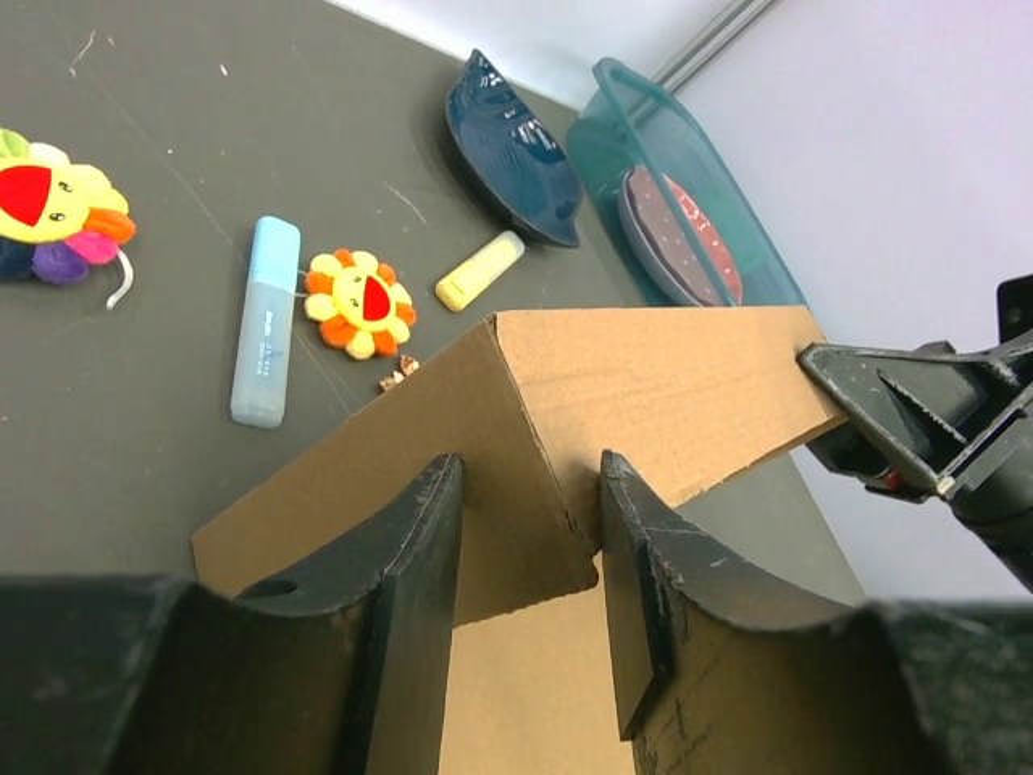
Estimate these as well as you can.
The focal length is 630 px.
> Someone meant to say 'the left one' of the blue marker at (263, 351) and the yellow marker at (468, 281), as the camera sees them, but said 'the right one' by mistake. Which did they intend, the yellow marker at (468, 281) or the blue marker at (263, 351)?
the blue marker
> If the blue marker at (263, 351) tows the yellow marker at (468, 281) behind it, which way is the pair heading in the image, left or right?
left
